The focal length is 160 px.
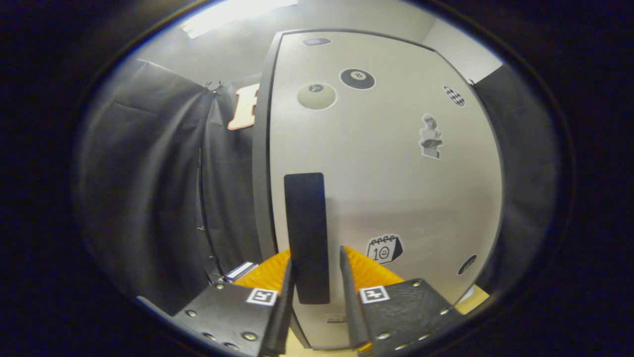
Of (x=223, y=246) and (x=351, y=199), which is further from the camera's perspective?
(x=223, y=246)

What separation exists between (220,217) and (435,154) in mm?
601

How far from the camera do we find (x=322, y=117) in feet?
0.450

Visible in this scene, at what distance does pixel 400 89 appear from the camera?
0.457 ft

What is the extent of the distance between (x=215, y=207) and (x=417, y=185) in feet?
1.891

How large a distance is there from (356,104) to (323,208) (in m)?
0.116

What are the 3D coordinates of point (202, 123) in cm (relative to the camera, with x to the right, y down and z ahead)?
(-45.1, -26.9, 45.0)

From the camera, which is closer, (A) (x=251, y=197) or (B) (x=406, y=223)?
(B) (x=406, y=223)

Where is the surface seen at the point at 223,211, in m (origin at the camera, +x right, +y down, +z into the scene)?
(-0.334, 0.106, 0.478)

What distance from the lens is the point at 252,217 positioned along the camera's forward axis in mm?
490

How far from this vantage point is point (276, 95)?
13.8 centimetres

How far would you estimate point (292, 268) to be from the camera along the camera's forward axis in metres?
0.099

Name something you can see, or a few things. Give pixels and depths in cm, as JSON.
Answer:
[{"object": "pale cabinet door", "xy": [396, 188], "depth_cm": 13.6}, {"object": "dark vertical handle", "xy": [307, 233], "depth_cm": 10.5}, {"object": "eight-ball", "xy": [357, 79], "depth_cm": 13.9}, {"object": "small calendar", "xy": [384, 248], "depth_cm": 13.4}]

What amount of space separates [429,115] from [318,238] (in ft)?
0.603

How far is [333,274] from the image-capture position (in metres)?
0.127

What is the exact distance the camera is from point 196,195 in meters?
0.456

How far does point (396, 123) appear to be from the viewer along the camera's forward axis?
0.137 meters
